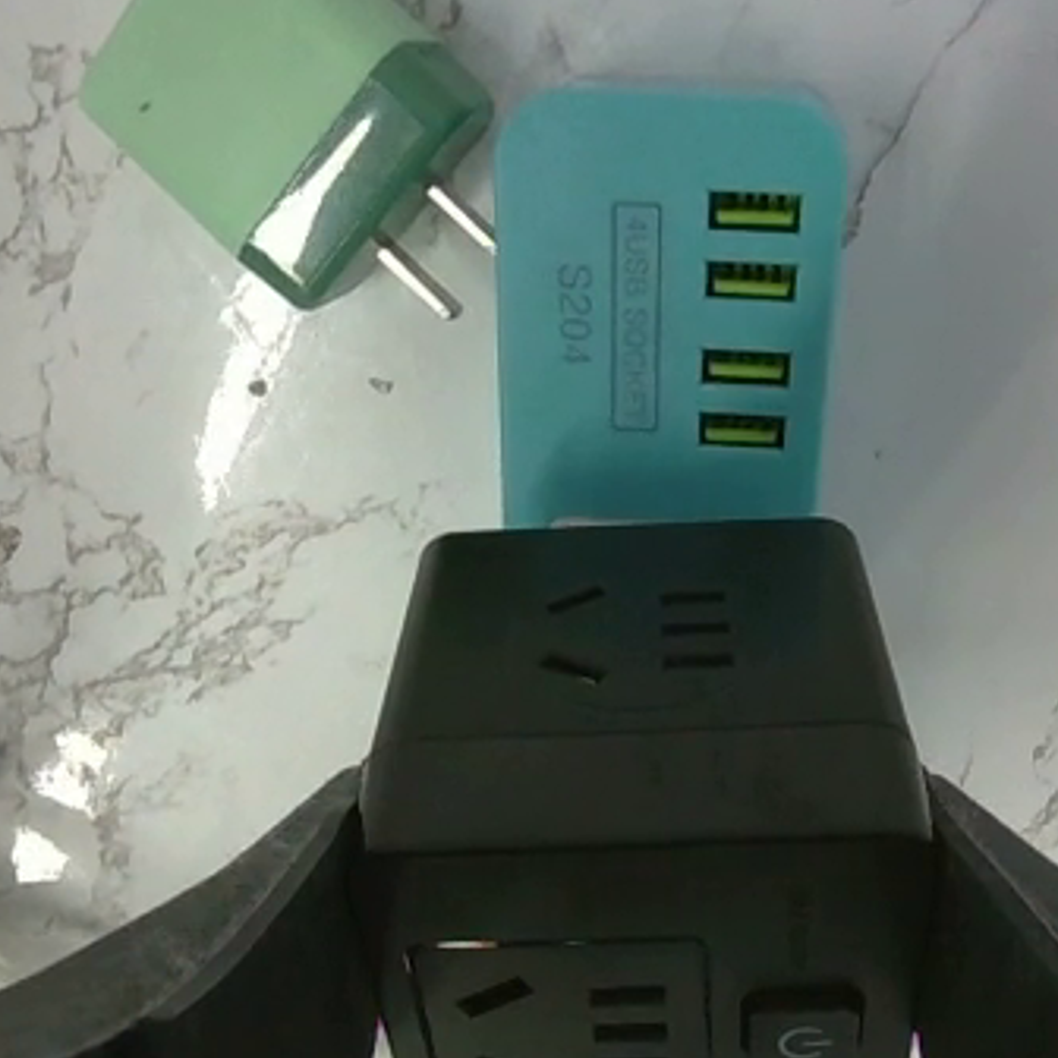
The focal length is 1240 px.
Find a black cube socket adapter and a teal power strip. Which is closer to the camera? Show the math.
Black cube socket adapter: pixel (647, 889), depth ≈ 12.1 cm
Teal power strip: pixel (665, 215), depth ≈ 16.9 cm
Compare the depths: 12.1 < 16.9
Answer: black cube socket adapter
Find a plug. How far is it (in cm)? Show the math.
Pixel: (297, 111)
Opposite edges: (206, 227), (411, 22)
Span in pixels = √((411 − 206)² + (227 − 22)²) = 290 px
True span ≈ 4.2 cm
Distance from the camera = focal length × true span ÷ span in pixels = 1240 × 4.2 ÷ 290 = 18.0 cm
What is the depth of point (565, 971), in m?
0.128
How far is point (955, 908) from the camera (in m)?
0.117
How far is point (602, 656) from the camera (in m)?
0.137
